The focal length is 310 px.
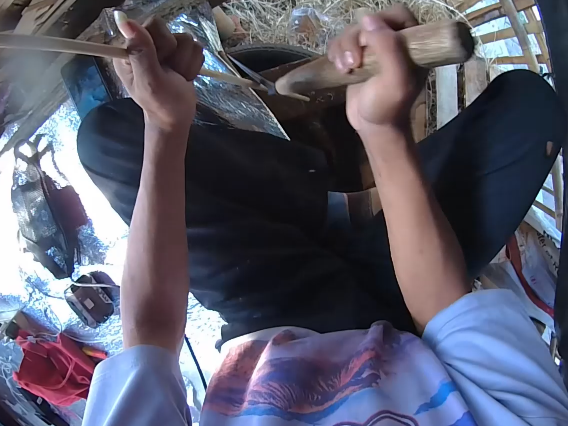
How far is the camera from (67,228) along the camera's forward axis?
517 millimetres

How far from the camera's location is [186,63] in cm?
22.4

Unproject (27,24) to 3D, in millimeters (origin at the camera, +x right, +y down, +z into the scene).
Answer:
(-405, -296, 283)

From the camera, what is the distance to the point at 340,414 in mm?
205

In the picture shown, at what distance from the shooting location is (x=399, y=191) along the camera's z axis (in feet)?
0.867

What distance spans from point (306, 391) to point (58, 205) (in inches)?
22.60

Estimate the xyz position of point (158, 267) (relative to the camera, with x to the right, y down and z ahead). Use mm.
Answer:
(-121, 53, 277)

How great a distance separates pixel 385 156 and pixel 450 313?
0.179 m

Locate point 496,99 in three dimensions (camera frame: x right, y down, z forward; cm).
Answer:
(24.0, -12.4, 26.7)

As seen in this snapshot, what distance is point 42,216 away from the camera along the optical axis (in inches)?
18.48

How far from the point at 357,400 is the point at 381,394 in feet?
0.075

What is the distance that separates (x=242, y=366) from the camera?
29.1cm

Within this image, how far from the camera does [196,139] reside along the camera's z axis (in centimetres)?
43.7

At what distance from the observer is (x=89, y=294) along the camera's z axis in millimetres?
518

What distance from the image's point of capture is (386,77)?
0.603 ft

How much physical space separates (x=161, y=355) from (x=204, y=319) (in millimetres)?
312

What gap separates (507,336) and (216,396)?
28.0 centimetres
